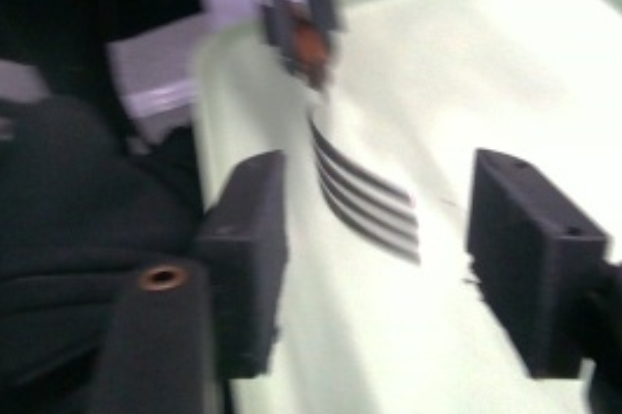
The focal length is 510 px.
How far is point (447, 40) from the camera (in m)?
0.318
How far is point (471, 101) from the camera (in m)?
0.282
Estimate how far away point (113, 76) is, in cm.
50.0
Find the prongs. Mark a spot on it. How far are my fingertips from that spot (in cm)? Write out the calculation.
Where the fingertips would meet: at (373, 193), depth ≈ 11.2 cm
Prongs: at (365, 197), depth ≈ 25.2 cm
Ahead = object depth - fingertip depth = 25.2 - 11.2 = 14.0 cm
Right of the fingertips ≈ 0.7 cm
Down from the fingertips ≈ 1.0 cm
Total distance = sqrt(ahead^2 + right^2 + down^2) = sqrt(14.0^2 + 0.7^2 + 1.0^2) = 14.1 cm
